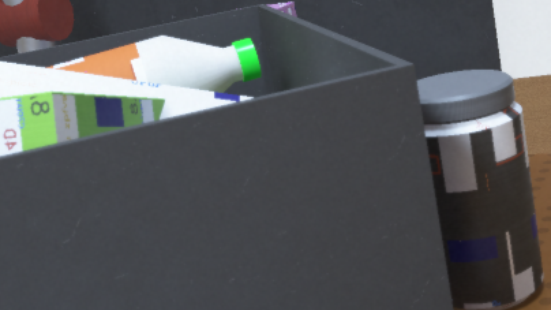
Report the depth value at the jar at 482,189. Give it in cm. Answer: 47.7 cm.
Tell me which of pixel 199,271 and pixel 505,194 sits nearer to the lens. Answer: Pixel 199,271.
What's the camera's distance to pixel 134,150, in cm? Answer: 36.6 cm.
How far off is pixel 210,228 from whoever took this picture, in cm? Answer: 38.0 cm.
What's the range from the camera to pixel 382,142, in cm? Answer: 38.5 cm.
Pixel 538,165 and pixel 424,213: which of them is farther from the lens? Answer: Pixel 538,165.
